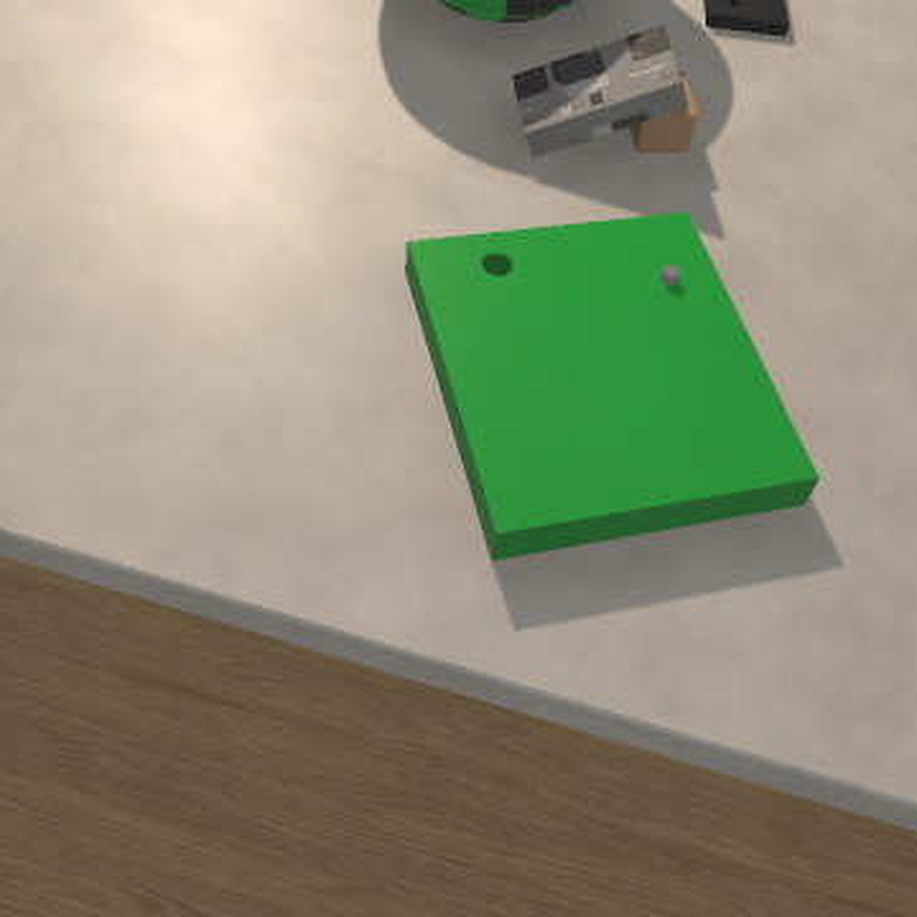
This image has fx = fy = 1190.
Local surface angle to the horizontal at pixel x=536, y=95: 23 degrees
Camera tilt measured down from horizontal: 54 degrees
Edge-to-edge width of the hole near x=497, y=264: 20mm
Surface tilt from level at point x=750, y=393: 0 degrees
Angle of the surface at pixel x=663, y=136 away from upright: 0 degrees
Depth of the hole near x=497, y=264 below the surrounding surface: 16mm
